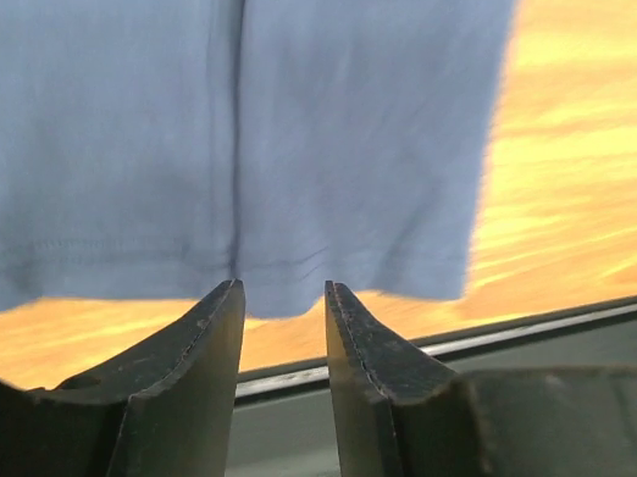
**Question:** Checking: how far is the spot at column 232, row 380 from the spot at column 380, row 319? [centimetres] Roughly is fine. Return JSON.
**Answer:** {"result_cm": 14}

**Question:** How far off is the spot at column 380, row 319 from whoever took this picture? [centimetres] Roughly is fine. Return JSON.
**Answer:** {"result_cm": 25}

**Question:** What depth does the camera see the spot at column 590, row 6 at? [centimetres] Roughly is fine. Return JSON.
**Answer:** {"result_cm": 23}

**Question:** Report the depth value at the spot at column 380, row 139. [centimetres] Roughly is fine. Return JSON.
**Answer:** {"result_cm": 22}

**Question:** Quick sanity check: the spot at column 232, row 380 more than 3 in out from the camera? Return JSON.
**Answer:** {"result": true}

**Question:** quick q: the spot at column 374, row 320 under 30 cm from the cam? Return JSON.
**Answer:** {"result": true}

